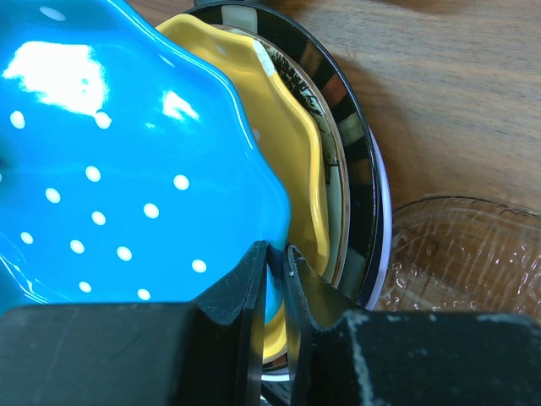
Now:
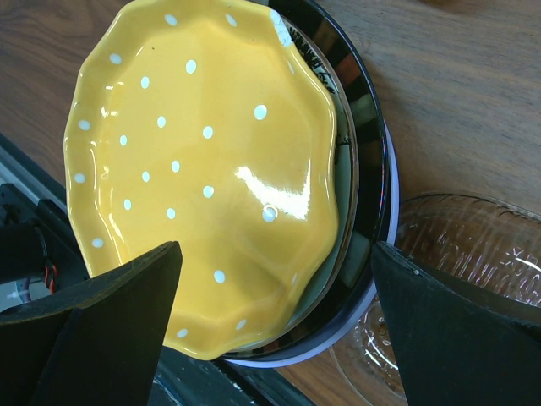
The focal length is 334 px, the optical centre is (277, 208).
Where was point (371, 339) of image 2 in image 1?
hidden
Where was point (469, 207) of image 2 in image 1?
[469, 208]
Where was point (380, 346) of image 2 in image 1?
hidden
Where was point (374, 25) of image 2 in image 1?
[358, 35]
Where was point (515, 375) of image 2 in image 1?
on the gripper
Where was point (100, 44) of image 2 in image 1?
hidden
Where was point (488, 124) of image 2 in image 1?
[481, 121]
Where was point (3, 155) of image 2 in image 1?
hidden
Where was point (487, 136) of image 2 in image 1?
[481, 134]
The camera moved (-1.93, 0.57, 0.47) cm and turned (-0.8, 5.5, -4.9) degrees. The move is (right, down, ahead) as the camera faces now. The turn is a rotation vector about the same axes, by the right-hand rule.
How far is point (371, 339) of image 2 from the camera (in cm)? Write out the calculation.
Match in image 1: hidden, so can't triangulate
Depth by eye: about 21.7 cm
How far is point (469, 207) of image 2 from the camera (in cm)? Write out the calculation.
Match in image 1: (469, 208)
Lens distortion: small
Without the rotation = (469, 208) rotated by (0.8, -5.5, 4.9) degrees = (428, 218)
Parallax in x = 428 - 469 = -41 px
Pixels from centre = 428 - 277 = 151 px
Depth = (focal length * move right - pixels from centre * move ahead) / parallax = (334 * (-1.93) - 151 * 0.47) / (-41) = (-644.62 - 70.97) / (-41) = -715.59 / (-41) = 17.5 cm
